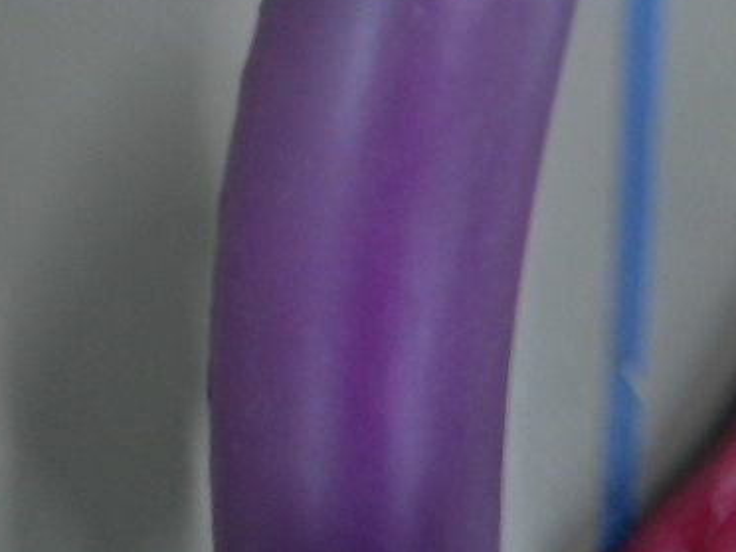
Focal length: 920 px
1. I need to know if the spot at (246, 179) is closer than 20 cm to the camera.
yes
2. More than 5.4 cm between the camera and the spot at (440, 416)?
yes
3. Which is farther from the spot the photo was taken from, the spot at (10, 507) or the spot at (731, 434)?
the spot at (731, 434)
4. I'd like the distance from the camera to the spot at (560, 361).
22.3 cm
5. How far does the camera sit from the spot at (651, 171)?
21.9 cm
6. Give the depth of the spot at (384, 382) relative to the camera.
9.4 cm
